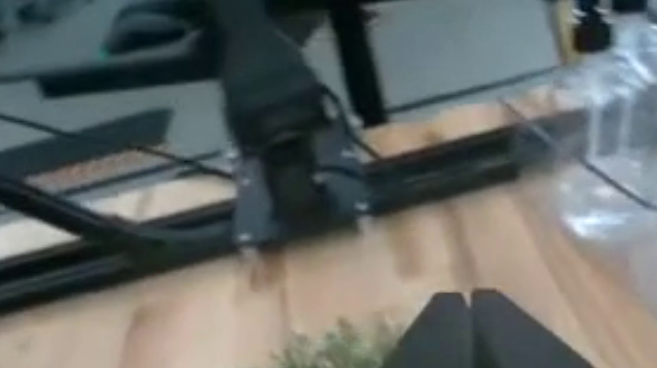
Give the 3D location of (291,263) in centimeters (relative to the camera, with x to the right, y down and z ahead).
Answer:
(-3.0, 7.0, 67.8)

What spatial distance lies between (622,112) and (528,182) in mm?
159

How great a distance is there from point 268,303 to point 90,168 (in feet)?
8.68

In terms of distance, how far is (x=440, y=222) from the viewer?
67.4 centimetres

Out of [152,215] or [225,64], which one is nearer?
[225,64]

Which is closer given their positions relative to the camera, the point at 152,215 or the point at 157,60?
the point at 152,215

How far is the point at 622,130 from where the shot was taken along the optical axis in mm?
542

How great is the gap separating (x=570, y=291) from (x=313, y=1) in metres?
0.56

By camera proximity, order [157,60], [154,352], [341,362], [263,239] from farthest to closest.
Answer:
[157,60]
[263,239]
[154,352]
[341,362]

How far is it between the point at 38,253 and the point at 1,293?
0.176 ft

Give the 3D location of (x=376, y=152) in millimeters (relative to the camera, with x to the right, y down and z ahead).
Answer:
(54, -34, 819)

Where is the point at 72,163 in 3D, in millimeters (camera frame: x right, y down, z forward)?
(-1032, -81, 3216)

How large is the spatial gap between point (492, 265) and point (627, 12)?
8.79 inches

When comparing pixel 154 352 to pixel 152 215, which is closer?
pixel 154 352

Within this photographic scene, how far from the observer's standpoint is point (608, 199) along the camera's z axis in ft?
1.86

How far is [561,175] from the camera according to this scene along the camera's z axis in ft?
2.02

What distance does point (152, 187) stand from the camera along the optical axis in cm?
87.7

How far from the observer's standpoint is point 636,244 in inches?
20.97

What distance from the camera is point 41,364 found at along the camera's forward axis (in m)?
0.65

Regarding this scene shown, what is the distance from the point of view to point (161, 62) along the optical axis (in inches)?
43.06

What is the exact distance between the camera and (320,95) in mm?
655

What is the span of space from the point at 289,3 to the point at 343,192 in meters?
0.38

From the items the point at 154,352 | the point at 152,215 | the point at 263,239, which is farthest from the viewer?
the point at 152,215
